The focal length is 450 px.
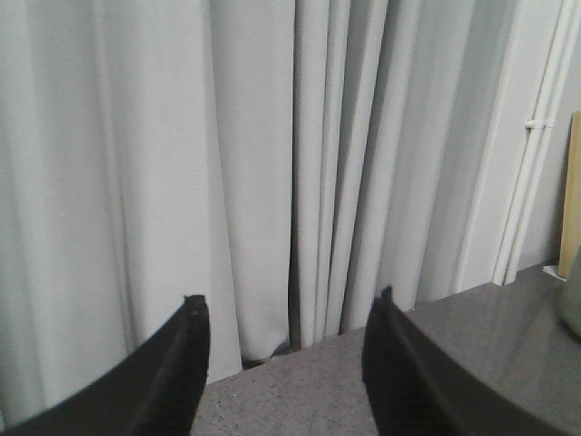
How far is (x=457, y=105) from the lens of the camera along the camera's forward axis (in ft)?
2.568

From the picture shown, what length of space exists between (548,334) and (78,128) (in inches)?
32.28

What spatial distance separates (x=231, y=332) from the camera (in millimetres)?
603

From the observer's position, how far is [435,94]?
735 mm

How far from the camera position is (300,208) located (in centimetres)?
64.3

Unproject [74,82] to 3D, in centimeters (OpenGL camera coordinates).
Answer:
(-20.6, 11.2, -43.1)

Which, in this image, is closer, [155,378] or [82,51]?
[155,378]

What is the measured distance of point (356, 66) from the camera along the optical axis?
63.8cm

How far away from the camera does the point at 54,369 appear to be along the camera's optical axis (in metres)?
0.480

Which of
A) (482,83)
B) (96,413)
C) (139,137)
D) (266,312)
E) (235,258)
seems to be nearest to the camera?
(96,413)

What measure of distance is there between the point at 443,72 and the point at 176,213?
19.22 inches

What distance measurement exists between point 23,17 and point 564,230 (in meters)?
1.096

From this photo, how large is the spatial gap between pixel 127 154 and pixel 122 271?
0.453ft

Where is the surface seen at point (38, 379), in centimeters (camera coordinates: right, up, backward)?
(-27.2, -19.3, -48.6)

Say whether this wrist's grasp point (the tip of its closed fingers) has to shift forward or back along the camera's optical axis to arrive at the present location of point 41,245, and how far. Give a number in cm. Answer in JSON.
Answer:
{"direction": "forward", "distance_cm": 31.7}

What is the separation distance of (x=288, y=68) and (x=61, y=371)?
17.07 inches

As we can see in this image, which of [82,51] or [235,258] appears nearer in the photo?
[82,51]

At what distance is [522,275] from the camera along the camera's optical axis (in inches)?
41.10

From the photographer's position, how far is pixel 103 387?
7.1 centimetres

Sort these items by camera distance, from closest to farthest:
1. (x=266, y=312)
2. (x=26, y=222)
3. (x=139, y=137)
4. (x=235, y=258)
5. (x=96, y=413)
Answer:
1. (x=96, y=413)
2. (x=26, y=222)
3. (x=139, y=137)
4. (x=235, y=258)
5. (x=266, y=312)

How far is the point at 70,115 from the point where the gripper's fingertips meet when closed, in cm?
39.3

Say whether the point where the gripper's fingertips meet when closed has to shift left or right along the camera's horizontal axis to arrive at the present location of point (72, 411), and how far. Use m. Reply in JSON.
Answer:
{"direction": "left", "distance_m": 0.030}

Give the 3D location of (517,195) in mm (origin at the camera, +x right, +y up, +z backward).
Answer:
(471, 9, -937)

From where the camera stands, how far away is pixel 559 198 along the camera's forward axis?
1072 millimetres

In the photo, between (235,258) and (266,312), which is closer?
(235,258)

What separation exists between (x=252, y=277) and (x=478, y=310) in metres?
0.482

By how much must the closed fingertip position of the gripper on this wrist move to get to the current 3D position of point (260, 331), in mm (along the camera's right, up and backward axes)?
(-47, -169, -576)
